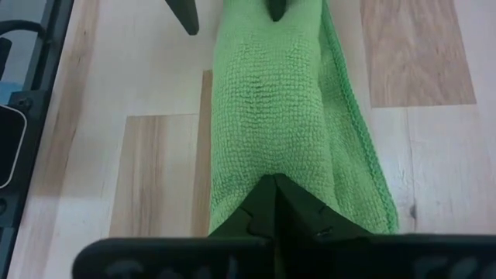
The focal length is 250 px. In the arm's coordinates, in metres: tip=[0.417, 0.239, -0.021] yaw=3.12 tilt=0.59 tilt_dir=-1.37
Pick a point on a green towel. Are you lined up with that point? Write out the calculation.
Green towel: pixel (290, 128)
Going straight down, the gripper lands at: (272, 183)
Offset right in the picture ≈ 0.009 m
Offset up in the picture ≈ 0.021 m
Picture right, in the arm's axes = (cos(yaw), sin(yaw)) = (cos(3.12), sin(3.12)) = (-1.000, 0.022)
Picture up, in the arm's axes = (-sin(yaw), cos(yaw)) = (-0.022, -1.000)
Move = offset right × picture right + offset up × picture up = 0.009 × (-1.000, 0.022) + 0.021 × (-0.022, -1.000) = (-0.009, -0.021) m
Goal = tip + move = (0.417, 0.239) + (-0.009, -0.021) = (0.408, 0.218) m
Length of the move = √((-0.009)² + (-0.021)²) = 0.023 m
Lined up (within 0.02 m)? 0.023 ≥ 0.02, so no
